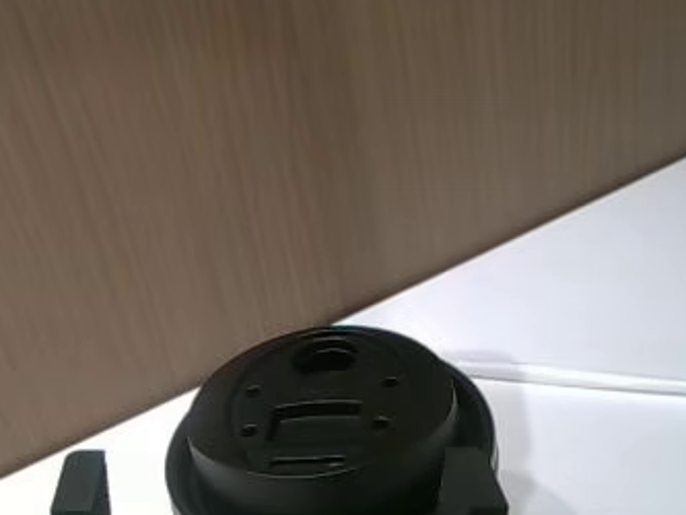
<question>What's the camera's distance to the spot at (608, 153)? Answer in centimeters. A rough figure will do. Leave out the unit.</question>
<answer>53</answer>
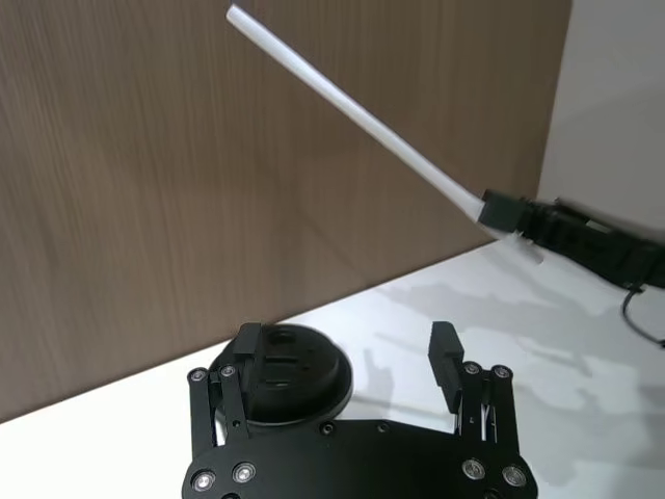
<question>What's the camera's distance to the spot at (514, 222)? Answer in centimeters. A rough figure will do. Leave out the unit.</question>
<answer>21</answer>
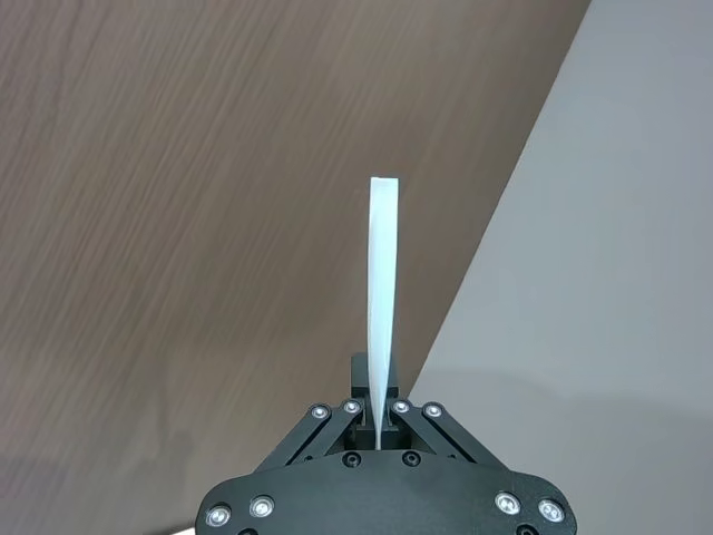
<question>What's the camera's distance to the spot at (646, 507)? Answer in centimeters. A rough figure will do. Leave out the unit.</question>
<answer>56</answer>
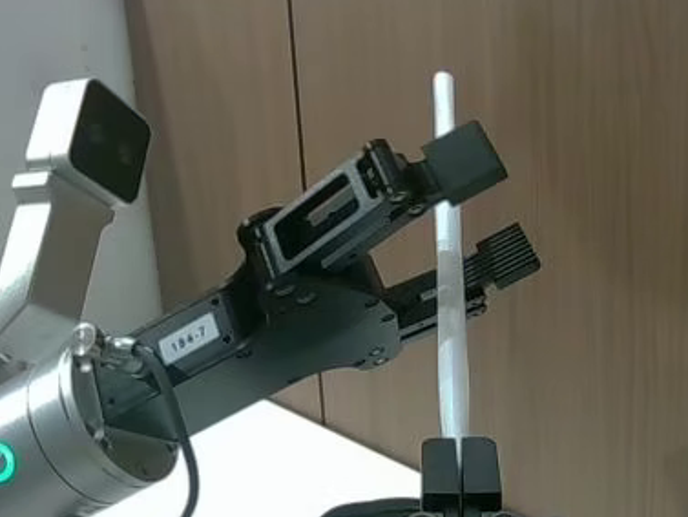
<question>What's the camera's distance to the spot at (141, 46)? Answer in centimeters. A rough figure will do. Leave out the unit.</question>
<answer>86</answer>
